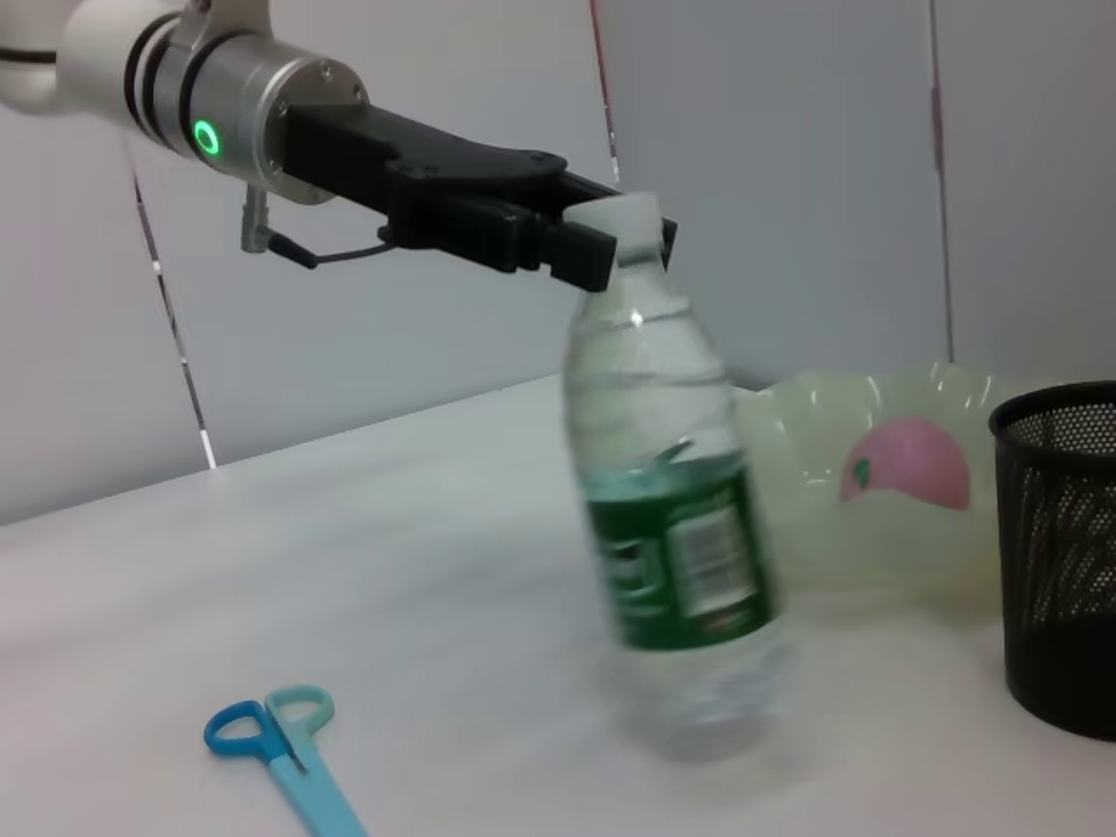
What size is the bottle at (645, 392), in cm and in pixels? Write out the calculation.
Physical size ~ 20.6 cm
Endpoints: (604, 199), (719, 736)
Apparent size = sqrt((719 - 604)**2 + (736 - 199)**2) = 549 px
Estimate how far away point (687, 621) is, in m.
0.347
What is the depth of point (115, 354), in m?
0.830
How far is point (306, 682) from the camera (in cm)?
48.7
